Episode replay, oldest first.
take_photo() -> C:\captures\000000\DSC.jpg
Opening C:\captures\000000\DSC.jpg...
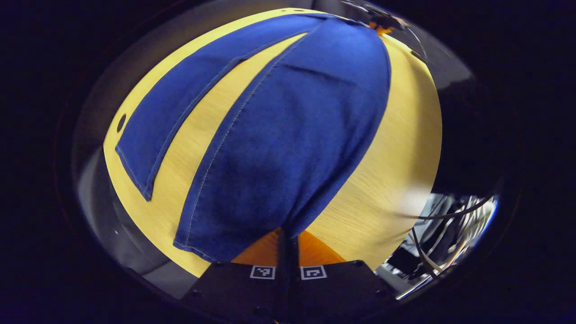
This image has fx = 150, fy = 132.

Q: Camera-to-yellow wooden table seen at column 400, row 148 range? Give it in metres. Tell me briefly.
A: Approximately 0.151 meters.
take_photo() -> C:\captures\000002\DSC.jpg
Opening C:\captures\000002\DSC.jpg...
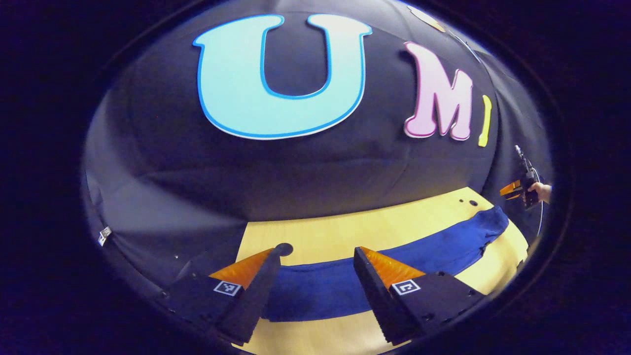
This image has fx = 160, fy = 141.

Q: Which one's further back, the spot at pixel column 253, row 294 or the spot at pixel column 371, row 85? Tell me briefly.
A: The spot at pixel column 371, row 85, I'd say.
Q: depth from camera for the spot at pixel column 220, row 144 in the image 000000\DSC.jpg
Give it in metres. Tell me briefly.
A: Maybe 0.146 meters.
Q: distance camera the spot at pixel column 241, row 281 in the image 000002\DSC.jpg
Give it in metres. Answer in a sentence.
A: It's about 0.074 meters away.
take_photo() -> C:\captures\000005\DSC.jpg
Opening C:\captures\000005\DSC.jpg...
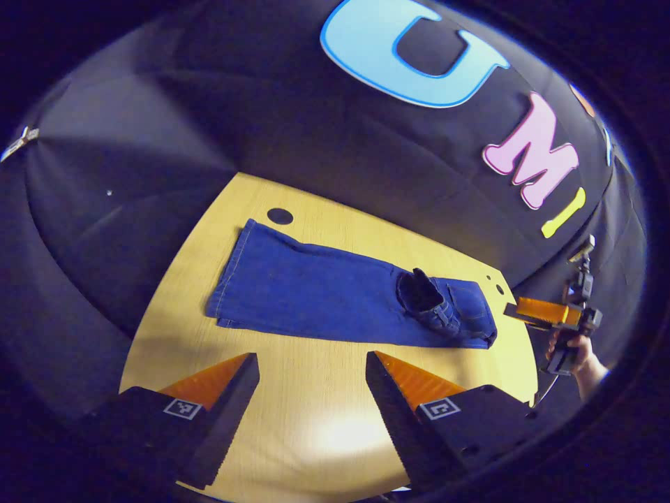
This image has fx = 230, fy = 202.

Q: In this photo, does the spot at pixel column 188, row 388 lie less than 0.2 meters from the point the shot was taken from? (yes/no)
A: yes
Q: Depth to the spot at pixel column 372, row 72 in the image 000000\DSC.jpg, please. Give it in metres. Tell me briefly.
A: 0.165 meters.
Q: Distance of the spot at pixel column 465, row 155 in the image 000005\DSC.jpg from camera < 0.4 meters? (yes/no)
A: yes
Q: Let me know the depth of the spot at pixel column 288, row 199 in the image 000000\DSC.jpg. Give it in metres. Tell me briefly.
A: Close to 0.138 meters.
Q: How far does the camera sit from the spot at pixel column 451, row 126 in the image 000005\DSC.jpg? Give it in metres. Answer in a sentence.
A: Its depth is about 0.227 meters.
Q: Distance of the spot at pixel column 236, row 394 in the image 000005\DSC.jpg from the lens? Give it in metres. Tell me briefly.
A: Roughly 0.083 meters.
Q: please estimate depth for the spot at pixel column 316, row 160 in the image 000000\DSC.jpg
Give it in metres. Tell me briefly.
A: 0.144 meters, roughly.
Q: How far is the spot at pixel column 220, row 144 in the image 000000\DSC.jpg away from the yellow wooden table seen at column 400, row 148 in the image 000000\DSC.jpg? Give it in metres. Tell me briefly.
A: About 0.228 meters, straight-line.
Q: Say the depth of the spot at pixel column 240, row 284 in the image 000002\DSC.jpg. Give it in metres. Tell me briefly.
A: Approximately 0.070 meters.
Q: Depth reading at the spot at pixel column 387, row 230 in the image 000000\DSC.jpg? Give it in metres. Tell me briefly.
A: Roughly 0.137 meters.
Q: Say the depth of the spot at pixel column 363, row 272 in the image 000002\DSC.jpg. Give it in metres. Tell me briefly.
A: Depth: 0.105 meters.
